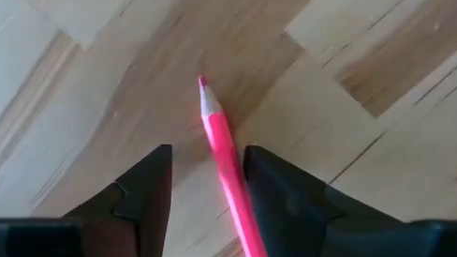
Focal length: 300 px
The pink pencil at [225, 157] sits 0.8 centimetres from the gripper's fingertips.
